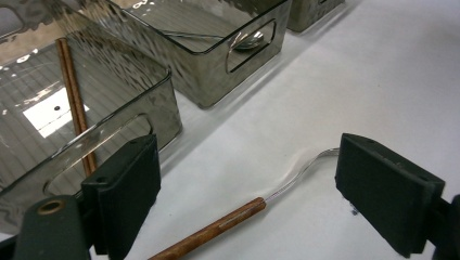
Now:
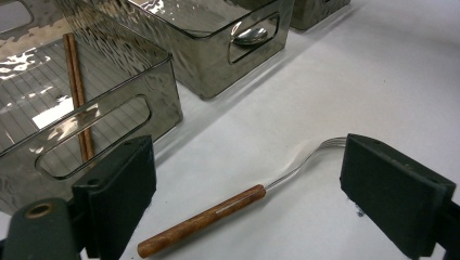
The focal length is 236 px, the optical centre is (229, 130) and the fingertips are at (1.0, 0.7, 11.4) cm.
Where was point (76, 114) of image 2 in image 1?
[82, 139]
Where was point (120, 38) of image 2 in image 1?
[117, 50]
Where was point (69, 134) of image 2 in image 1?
[76, 158]
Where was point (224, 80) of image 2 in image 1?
[222, 88]
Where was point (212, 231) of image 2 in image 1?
[215, 243]
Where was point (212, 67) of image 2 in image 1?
[210, 78]
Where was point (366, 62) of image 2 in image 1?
[361, 65]
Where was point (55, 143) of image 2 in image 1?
[63, 167]
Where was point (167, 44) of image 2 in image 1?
[165, 55]
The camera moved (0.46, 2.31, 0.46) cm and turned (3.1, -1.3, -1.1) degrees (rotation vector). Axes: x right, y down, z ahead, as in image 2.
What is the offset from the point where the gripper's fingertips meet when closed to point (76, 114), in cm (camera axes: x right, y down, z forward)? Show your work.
In image 1: (82, 139)
Lens distortion: small
With the camera's turn undone = (82, 139) rotated by (-3.1, 1.3, 1.1) degrees = (89, 149)
Disparity in y = 149 - 114 = 35 px
Pixels from centre = 149 - 130 = 19 px
Depth = (focal length * move down - pixels from centre * move ahead) / disparity = (236 * 2.31 - 19 * 0.46) / 35 = (545.16 - 8.74) / 35 = 536.42 / 35 = 15.3 cm
Right of the camera = (x - centre x) * depth / focal length = (76 - 229) * 15.3 / 236 = -9.9 cm
Down from the camera = (y - centre y) * depth / focal length = (114 - 130) * 15.3 / 236 = -1.0 cm
From the fingertips = (right, down, depth) - fingertips = (-9.9, -1.0, 15.3) - (1.0, 0.7, 11.4) = (-10.9, -1.7, 3.9) cm
Would closing now pinch that exact spot? no
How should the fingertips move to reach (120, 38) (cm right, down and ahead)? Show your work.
In image 1: (117, 50)
Lens distortion: small
With the camera's turn undone = (117, 50) rotated by (-3.1, 1.3, 1.1) degrees = (127, 63)
Disparity in y = 63 - 38 = 25 px
Pixels from centre = 63 - 130 = -67 px
Depth = (focal length * move down - pixels from centre * move ahead) / disparity = (236 * 2.31 - (-67) * 0.46) / 25 = (545.16 - (-30.82)) / 25 = 575.98 / 25 = 23.0 cm
Right of the camera = (x - centre x) * depth / focal length = (120 - 229) * 23.0 / 236 = -10.6 cm
Down from the camera = (y - centre y) * depth / focal length = (38 - 130) * 23.0 / 236 = -9.0 cm
From the fingertips = (right, down, depth) - fingertips = (-10.6, -9.0, 23.0) - (1.0, 0.7, 11.4) = (-11.6, -9.7, 11.6) cm
Would closing now pinch that exact spot? no
